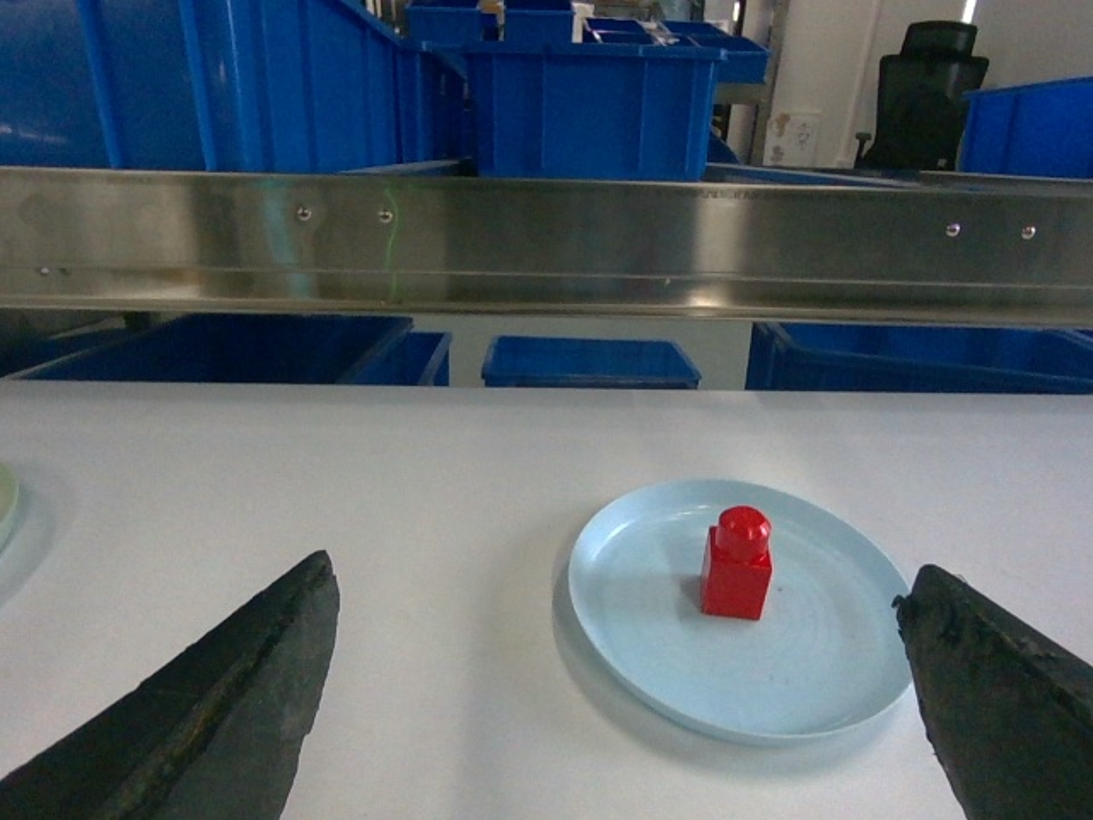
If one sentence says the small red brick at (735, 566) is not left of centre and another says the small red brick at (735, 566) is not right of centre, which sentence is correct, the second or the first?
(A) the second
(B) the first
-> B
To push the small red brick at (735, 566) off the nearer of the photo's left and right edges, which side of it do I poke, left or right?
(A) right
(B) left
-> B
